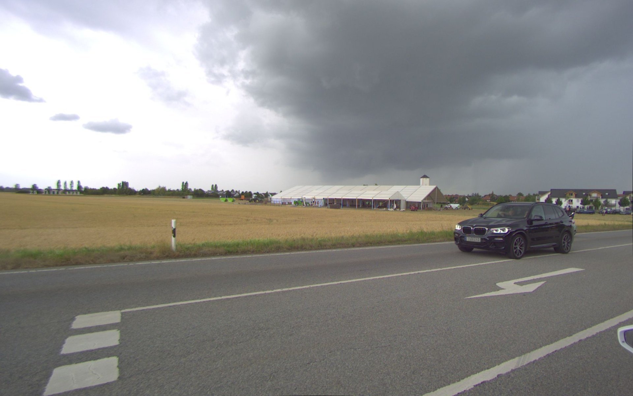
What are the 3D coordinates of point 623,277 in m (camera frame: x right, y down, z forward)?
(6.46, 1.56, 6.88)

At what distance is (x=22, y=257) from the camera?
7.42 m

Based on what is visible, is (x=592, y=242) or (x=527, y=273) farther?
(x=592, y=242)

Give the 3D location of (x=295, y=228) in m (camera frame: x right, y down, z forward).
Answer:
(-1.22, 1.40, 17.14)

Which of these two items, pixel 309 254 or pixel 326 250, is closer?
pixel 309 254

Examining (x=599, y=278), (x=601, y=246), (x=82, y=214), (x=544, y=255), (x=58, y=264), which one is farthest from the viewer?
(x=82, y=214)

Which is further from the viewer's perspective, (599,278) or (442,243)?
(442,243)

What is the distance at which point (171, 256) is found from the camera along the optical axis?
332 inches

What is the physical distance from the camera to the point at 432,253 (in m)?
9.84

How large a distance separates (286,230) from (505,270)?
10553mm

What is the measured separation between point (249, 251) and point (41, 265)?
4.73m

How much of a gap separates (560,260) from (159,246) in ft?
36.0

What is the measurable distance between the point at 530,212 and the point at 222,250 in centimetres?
1107

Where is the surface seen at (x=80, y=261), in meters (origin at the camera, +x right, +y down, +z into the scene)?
(-5.60, 1.38, 7.64)

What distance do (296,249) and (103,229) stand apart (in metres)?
10.6

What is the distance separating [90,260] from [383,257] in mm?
7269

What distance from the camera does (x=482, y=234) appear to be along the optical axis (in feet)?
35.1

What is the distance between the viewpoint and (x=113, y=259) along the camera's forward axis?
7.96 m

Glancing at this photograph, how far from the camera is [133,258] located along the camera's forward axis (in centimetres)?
814

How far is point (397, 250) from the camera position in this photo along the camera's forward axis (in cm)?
1032

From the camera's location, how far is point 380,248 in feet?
34.9

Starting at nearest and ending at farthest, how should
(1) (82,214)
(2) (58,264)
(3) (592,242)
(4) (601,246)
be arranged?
(2) (58,264)
(4) (601,246)
(3) (592,242)
(1) (82,214)

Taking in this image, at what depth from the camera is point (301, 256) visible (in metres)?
8.98
